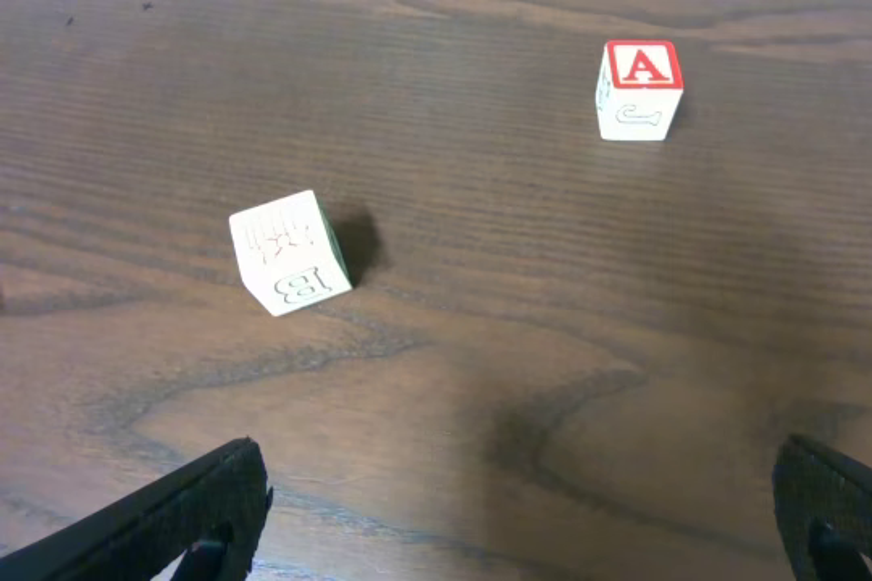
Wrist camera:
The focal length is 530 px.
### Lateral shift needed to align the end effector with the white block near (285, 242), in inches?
The off-center distance of the white block near (285, 242) from the gripper centerline is 3.1 in to the left.

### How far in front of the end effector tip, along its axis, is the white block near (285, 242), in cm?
Depth-wise, along the approach, the white block near (285, 242) lies in front of the fingers by 9.8 cm.

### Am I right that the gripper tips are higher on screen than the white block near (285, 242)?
No.

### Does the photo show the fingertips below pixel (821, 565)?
No.

